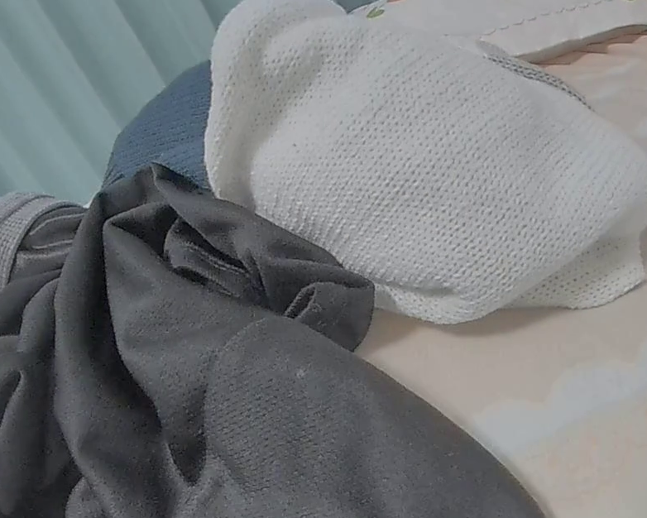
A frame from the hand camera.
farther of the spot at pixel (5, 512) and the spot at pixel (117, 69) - The spot at pixel (117, 69)
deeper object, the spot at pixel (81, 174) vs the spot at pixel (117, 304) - The spot at pixel (81, 174)
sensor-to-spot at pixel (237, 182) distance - 15.1 cm
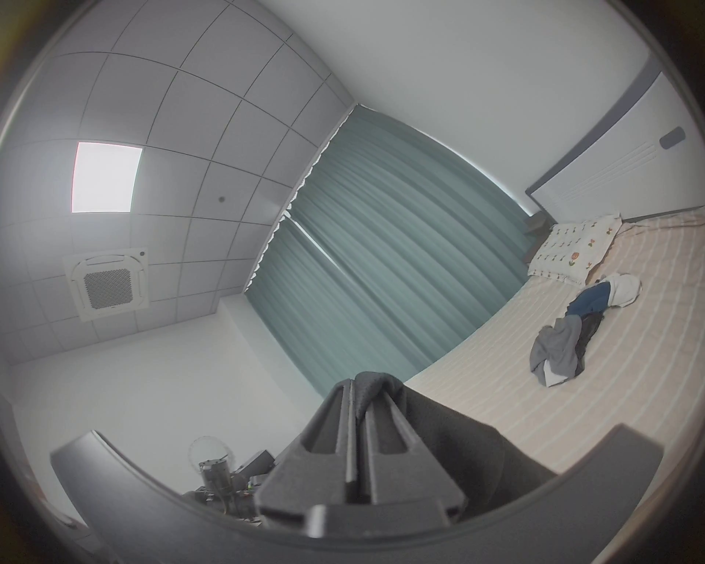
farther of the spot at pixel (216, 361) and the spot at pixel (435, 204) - The spot at pixel (216, 361)
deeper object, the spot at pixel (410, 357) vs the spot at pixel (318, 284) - The spot at pixel (318, 284)
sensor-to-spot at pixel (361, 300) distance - 211.2 cm
